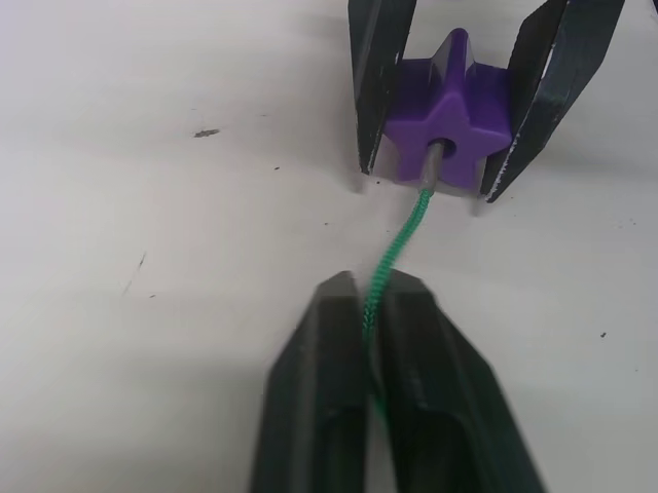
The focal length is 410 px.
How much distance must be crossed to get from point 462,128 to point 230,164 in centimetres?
6.5

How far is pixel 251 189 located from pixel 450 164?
55 mm

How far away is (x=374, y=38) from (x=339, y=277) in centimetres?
5.4

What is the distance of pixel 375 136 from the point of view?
0.330 feet

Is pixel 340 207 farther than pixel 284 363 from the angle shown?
Yes

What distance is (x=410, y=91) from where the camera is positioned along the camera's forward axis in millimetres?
103

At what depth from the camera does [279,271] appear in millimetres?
102

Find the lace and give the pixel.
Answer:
[401,236]

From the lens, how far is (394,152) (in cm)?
12.4

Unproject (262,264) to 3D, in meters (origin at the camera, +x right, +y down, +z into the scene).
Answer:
(-0.017, 0.005, 0.103)

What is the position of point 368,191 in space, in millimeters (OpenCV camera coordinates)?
(11, -16, 117)

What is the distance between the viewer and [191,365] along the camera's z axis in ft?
0.296

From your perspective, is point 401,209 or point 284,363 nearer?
point 284,363

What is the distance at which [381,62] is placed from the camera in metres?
0.092

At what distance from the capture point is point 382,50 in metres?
0.091

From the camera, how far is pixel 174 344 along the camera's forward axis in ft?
0.303

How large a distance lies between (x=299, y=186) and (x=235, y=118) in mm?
34
